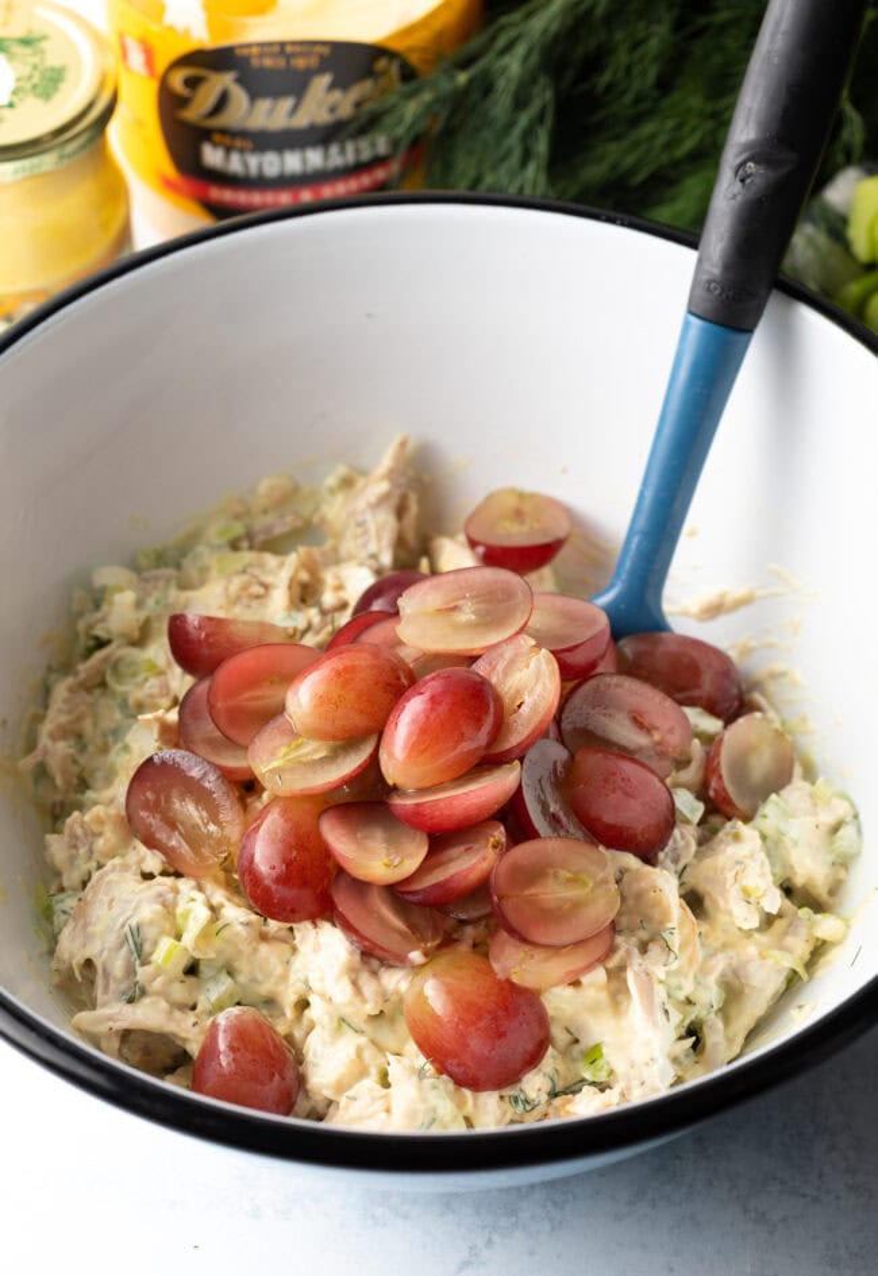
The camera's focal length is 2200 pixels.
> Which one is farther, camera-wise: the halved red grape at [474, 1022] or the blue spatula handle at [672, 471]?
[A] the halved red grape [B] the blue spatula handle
B
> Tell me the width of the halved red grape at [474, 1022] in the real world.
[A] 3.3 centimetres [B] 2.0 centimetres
B
